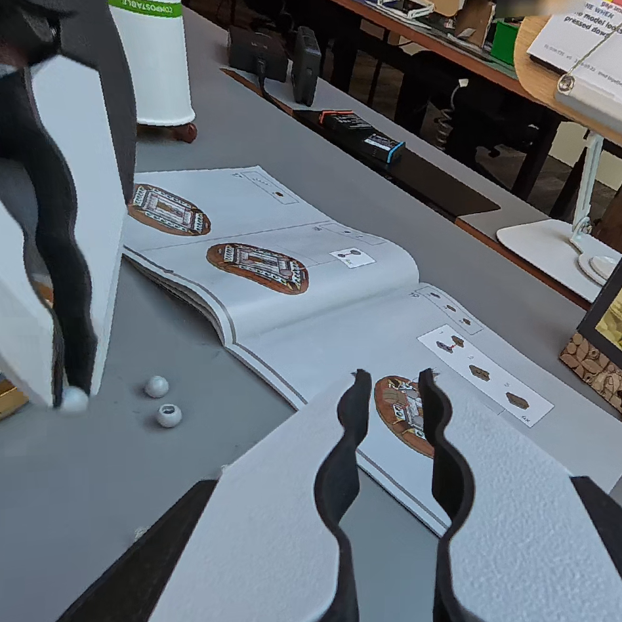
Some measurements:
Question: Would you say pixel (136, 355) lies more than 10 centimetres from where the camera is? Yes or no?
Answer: Yes

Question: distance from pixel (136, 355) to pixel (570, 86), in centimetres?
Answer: 38.4 centimetres or so.

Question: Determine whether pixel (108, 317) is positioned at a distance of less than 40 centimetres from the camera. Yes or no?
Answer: Yes

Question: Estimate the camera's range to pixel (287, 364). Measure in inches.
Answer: It's about 11.3 inches away.

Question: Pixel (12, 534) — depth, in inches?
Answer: Close to 7.3 inches.

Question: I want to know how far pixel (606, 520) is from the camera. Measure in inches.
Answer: I'd say 2.9 inches.

